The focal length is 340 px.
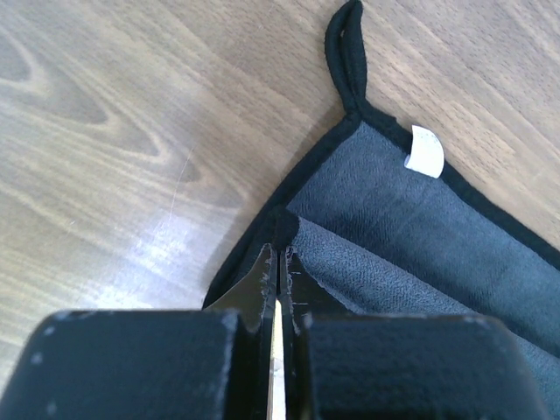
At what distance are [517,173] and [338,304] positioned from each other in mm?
173

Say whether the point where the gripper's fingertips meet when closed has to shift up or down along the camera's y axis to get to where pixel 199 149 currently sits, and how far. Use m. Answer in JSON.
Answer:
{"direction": "up", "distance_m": 0.046}

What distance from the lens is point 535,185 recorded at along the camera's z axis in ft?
0.66

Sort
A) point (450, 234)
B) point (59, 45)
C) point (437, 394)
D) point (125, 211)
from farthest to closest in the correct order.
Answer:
point (450, 234), point (125, 211), point (59, 45), point (437, 394)

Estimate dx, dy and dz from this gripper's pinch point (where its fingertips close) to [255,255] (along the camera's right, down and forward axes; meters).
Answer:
(-0.013, 0.009, 0.039)

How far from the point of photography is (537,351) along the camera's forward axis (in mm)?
229

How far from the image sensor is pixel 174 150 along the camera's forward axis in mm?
171

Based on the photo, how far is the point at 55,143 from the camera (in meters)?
0.16

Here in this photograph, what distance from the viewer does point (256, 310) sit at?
0.08 m

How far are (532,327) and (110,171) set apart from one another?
0.941 feet

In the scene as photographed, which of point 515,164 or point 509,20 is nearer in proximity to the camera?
point 509,20

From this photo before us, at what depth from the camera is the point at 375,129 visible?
6.96 inches

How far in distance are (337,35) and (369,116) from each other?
0.135ft

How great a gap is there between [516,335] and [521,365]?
0.829 ft

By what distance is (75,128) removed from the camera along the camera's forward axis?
16.2 centimetres

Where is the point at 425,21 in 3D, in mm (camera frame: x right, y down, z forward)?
(70, -89, 165)

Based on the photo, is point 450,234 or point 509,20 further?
point 450,234

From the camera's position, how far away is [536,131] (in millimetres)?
190

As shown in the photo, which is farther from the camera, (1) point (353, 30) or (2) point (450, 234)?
(2) point (450, 234)

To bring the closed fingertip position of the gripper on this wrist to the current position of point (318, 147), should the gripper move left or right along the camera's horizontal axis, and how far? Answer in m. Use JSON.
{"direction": "right", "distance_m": 0.021}

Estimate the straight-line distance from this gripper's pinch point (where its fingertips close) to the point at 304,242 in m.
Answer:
0.03

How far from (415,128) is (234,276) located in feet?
0.42

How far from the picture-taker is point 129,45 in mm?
154

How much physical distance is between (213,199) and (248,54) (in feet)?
0.24

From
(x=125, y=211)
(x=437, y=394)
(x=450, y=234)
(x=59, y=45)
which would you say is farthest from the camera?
(x=450, y=234)

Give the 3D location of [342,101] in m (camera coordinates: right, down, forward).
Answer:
(0.030, -0.051, 0.169)

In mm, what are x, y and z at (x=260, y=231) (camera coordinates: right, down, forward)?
(-12, 14, 184)
